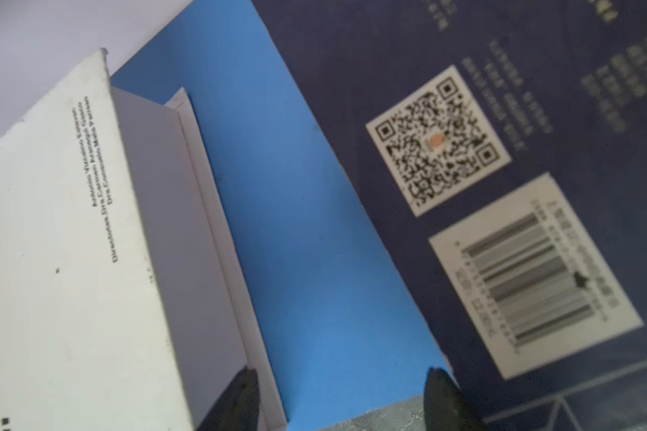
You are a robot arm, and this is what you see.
State the distance between the gripper fingertips and the book at pixel (65, 334). Roughly is fine. 11 centimetres.
